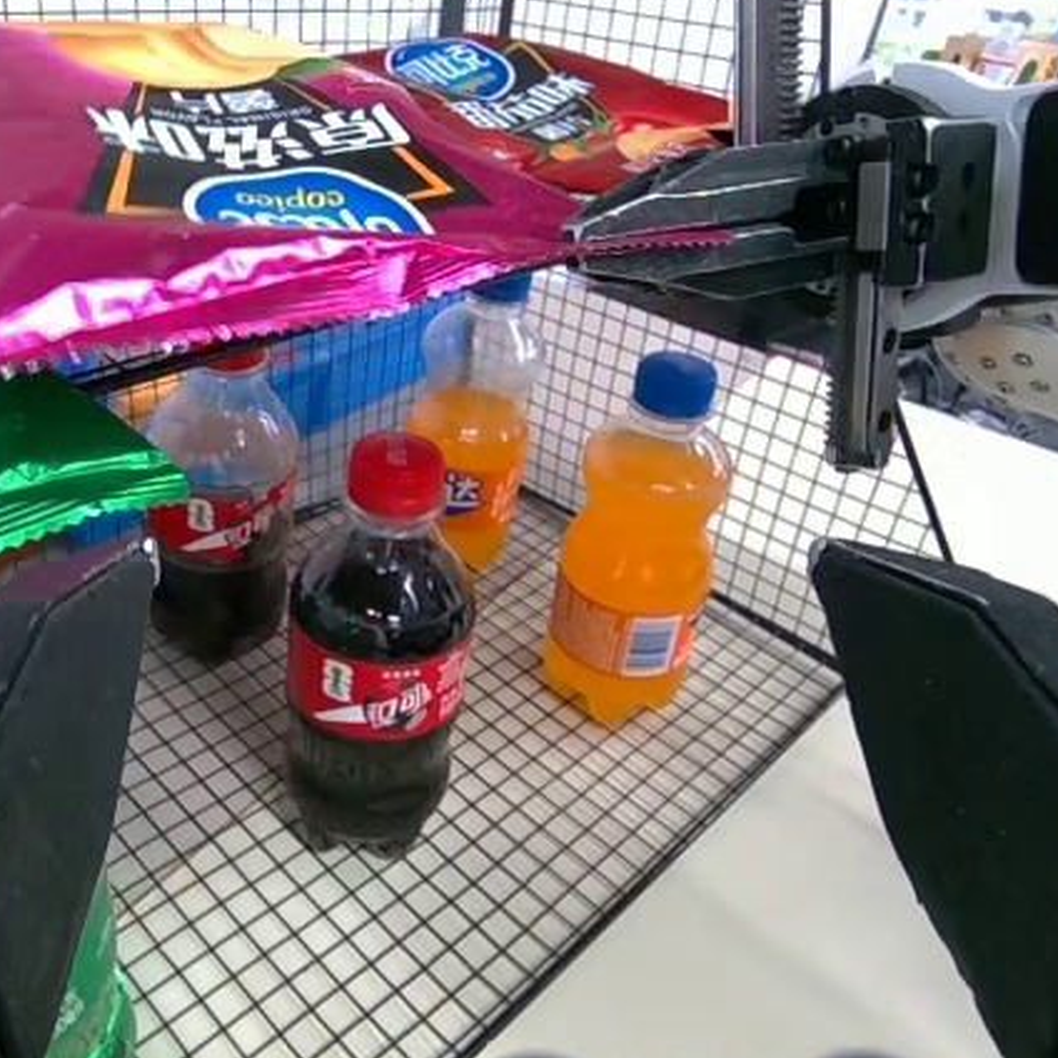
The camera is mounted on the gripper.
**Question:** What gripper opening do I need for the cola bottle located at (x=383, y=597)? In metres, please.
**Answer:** 0.06 m

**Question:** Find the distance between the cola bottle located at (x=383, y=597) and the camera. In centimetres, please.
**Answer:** 30 cm

